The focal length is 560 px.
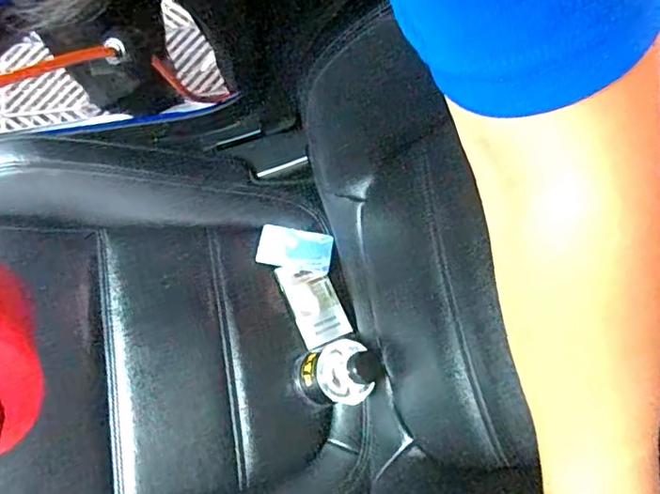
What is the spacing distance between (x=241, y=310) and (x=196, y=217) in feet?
0.416

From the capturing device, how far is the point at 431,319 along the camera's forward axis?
50.6cm

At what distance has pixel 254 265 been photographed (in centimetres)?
65.5

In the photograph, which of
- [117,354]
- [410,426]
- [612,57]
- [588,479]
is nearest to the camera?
[612,57]

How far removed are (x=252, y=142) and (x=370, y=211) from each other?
7.57 inches

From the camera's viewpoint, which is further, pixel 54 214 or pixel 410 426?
pixel 54 214

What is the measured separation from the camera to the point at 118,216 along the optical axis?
0.641 metres

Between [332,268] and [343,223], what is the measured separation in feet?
0.211

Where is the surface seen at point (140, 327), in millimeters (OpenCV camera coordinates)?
(-207, 88, 608)

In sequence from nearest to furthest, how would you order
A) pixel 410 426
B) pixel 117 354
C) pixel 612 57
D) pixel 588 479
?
pixel 612 57 < pixel 588 479 < pixel 410 426 < pixel 117 354

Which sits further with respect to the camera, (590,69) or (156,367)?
(156,367)

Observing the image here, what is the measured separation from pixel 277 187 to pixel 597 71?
20.54 inches

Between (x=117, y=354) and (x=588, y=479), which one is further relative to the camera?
(x=117, y=354)

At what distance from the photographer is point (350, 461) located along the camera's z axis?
0.606 meters

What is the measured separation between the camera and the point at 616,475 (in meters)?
0.276

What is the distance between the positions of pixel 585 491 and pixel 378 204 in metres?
0.339

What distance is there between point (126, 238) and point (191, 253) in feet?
0.243

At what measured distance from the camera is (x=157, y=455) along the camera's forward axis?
57.3 centimetres

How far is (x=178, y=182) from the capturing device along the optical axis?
668 mm

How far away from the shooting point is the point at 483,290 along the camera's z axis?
46.1 cm

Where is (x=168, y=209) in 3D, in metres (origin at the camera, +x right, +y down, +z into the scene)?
(-0.192, -0.044, 0.661)

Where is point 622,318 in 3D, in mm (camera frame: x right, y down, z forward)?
(122, 30, 233)

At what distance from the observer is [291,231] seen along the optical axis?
2.192ft
